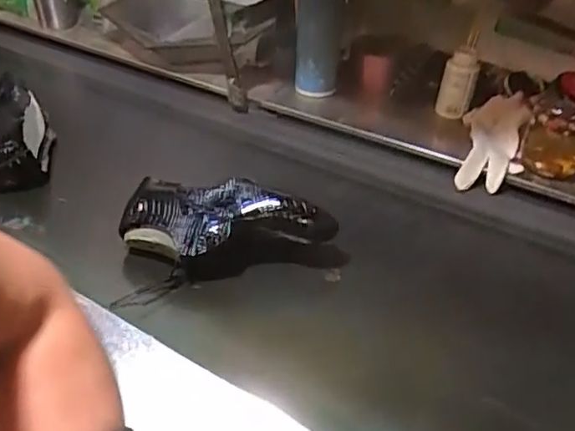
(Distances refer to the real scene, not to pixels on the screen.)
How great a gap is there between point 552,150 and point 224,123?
49.0 centimetres

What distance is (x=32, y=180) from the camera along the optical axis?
781 millimetres

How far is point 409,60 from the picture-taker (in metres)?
1.03

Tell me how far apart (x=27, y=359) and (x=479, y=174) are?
2.220 feet

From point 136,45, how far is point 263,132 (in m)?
0.30

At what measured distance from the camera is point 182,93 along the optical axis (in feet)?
3.39

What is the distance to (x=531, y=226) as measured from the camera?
2.534 ft

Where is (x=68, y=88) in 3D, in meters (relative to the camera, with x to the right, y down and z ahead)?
(-0.408, -0.235, 1.064)

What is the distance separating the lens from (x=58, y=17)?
1107mm

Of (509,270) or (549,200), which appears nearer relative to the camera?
(509,270)

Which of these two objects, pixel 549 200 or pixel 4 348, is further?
pixel 549 200

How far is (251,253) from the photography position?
2.208ft

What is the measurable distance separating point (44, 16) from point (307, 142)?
2.020 ft

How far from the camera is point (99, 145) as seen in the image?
3.610 ft

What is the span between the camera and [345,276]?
683mm

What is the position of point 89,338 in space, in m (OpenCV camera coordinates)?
(-0.112, 0.070, 0.324)

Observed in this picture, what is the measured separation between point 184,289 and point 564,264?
0.47 metres

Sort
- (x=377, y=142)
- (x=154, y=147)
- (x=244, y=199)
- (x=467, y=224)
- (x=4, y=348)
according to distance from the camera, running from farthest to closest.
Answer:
(x=154, y=147)
(x=377, y=142)
(x=467, y=224)
(x=244, y=199)
(x=4, y=348)

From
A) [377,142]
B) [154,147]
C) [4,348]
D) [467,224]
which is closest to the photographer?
[4,348]

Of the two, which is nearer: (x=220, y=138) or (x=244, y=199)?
(x=244, y=199)

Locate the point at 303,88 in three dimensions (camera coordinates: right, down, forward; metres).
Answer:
(0.027, -0.213, 0.975)

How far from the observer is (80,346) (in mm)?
320

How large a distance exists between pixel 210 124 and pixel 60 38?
41.8 cm
